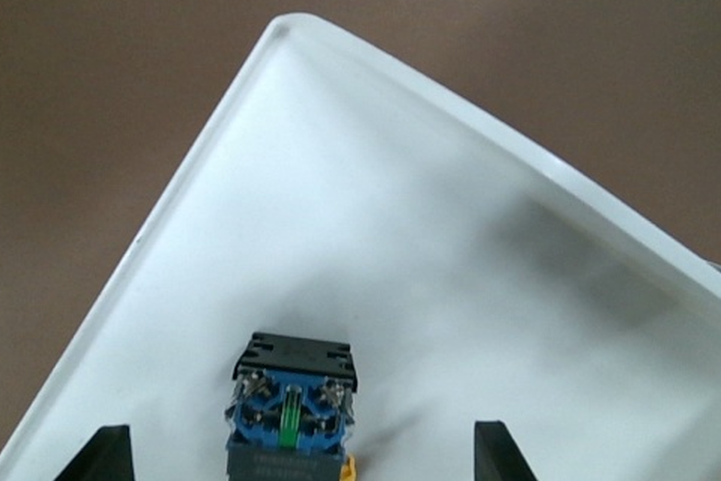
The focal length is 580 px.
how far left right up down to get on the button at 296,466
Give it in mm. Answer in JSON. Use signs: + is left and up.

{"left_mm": 2, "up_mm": -9}

